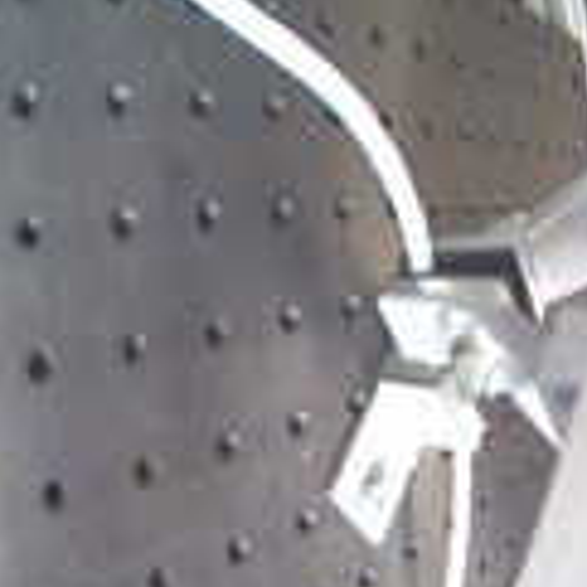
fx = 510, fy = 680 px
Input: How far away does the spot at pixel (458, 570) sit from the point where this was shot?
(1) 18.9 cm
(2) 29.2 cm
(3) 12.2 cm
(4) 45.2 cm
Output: (1)
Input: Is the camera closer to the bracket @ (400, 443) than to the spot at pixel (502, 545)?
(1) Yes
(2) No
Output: (1)
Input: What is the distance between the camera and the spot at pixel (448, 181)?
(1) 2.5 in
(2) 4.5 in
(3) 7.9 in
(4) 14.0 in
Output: (3)
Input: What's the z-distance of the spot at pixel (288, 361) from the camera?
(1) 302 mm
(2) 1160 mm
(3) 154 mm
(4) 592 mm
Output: (3)
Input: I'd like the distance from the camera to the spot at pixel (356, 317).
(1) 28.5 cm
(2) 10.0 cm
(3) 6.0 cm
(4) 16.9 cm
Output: (4)
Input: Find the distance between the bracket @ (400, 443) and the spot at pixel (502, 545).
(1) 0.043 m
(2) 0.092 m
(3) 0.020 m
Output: (2)
